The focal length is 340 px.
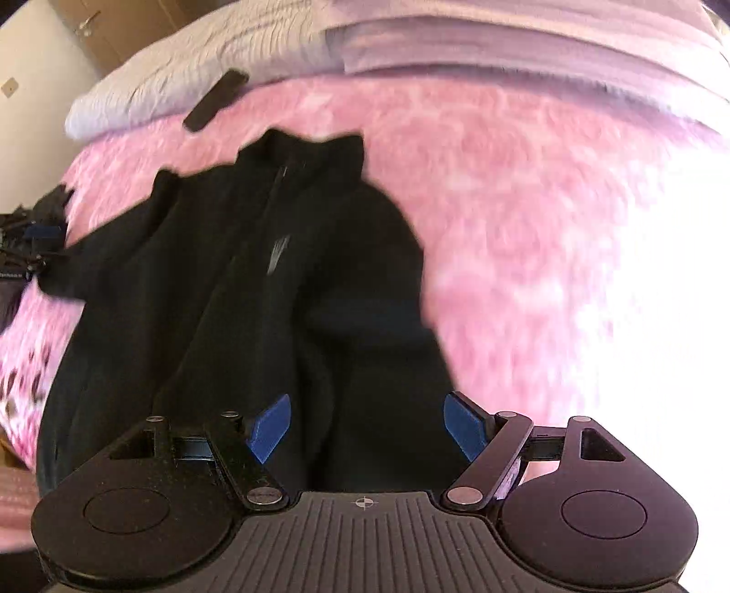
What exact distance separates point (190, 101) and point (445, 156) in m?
0.607

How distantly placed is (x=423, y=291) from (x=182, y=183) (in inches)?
15.18

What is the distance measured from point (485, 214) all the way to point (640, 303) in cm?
19.5

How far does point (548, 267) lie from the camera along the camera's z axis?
296 millimetres

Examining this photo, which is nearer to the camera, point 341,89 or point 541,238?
point 541,238

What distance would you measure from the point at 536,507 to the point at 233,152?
0.559 metres

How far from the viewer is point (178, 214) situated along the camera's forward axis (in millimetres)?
393

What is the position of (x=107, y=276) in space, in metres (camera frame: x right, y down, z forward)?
(-0.351, -0.052, 0.381)

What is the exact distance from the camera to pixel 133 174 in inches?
21.48

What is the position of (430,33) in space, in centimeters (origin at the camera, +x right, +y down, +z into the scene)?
(11.4, -43.9, 38.9)

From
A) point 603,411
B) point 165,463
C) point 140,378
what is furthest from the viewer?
point 140,378

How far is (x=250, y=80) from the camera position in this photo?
0.537 m

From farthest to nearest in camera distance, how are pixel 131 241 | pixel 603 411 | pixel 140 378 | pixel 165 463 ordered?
pixel 131 241
pixel 140 378
pixel 603 411
pixel 165 463

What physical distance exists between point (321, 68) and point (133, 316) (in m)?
0.522

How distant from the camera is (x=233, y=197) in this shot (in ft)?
1.262

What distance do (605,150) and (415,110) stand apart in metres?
0.274

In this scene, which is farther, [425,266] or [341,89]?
[341,89]

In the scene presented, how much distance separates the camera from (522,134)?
0.364 metres

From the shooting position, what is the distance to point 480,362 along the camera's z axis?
0.916 feet

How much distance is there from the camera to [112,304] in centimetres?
36.0

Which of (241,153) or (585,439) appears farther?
(241,153)

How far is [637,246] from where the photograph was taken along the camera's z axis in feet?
0.912

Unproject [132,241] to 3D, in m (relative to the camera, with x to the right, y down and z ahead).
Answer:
(-0.321, -0.104, 0.399)
